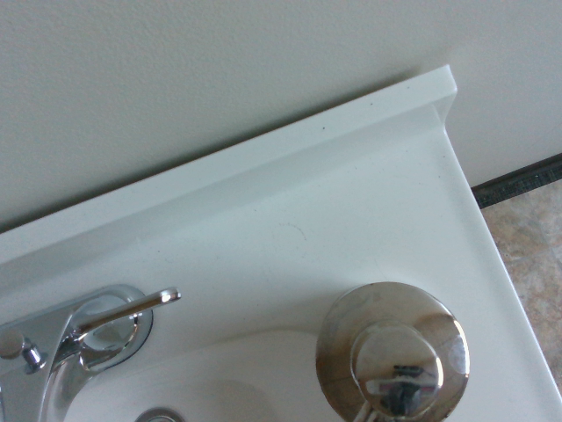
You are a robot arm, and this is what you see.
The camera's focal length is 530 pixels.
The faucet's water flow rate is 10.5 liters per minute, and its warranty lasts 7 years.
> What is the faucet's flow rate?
10.5 liters per minute
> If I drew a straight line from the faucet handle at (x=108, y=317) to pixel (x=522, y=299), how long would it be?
93.3 centimetres
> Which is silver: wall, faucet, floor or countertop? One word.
Faucet
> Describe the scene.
A white bathroom-style countertop with a sink is seen from above, set against a plain pale wall. A chrome faucet is at the lower left and a shiny round metal object is at the lower right. A mottled brownish floor and a dark baseboard show at the right edge.
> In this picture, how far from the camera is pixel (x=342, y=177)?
37.0 centimetres
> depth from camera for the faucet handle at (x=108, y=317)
29.9 centimetres
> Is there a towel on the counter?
No, there is no towel on the counter.
